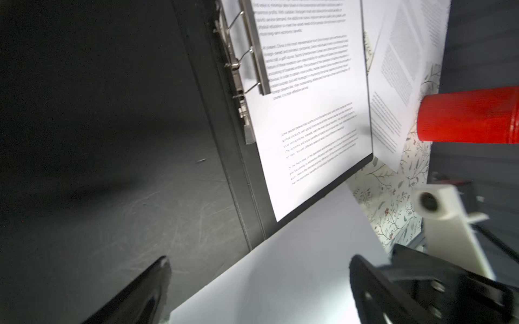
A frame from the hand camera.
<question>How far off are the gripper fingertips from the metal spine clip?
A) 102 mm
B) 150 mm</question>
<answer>B</answer>
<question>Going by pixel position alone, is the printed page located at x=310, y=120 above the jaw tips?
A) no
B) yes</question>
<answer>B</answer>
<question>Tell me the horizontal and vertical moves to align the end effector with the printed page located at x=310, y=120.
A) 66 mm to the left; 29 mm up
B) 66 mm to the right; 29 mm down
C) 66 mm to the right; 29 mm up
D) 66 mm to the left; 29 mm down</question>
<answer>C</answer>
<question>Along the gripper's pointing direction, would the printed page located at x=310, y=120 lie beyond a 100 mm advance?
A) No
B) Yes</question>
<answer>B</answer>
